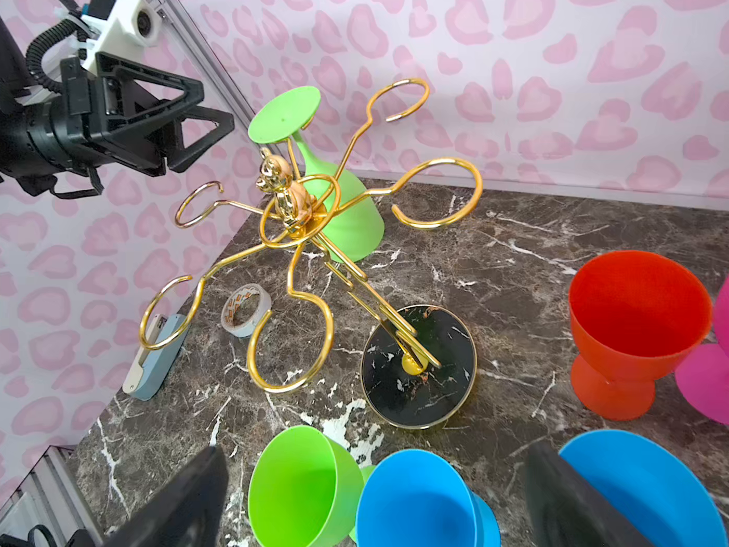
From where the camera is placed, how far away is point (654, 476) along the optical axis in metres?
0.22

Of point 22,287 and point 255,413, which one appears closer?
point 255,413

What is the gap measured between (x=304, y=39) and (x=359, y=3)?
0.447 feet

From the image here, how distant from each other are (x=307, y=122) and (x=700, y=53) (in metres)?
0.40

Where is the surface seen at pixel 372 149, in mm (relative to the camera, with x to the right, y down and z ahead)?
(18, -239, 712)

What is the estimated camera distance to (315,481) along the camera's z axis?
35.1cm

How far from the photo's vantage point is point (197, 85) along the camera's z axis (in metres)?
0.28

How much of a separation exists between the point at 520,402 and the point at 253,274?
0.53 m

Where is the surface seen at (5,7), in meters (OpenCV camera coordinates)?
(-0.533, -0.371, 0.524)

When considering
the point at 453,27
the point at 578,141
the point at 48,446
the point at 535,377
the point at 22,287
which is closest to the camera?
the point at 535,377

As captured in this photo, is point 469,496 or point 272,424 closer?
point 469,496

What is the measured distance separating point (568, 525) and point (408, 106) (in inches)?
23.51

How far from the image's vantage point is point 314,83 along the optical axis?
656mm

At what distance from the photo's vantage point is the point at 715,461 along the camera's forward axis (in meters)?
0.31

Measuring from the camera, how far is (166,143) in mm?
345

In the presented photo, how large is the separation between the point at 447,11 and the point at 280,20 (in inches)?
11.67

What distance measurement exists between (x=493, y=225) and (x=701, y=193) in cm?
26.0

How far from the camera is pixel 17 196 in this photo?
0.58 metres

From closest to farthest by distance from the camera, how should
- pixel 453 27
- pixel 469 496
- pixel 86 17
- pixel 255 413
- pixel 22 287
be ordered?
pixel 469 496, pixel 86 17, pixel 453 27, pixel 255 413, pixel 22 287

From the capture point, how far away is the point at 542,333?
16.69 inches

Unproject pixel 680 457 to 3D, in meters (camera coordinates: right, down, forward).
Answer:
(0.291, 0.158, 0.317)

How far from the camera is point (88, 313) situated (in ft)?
2.27

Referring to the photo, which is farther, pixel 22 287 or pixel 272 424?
pixel 22 287
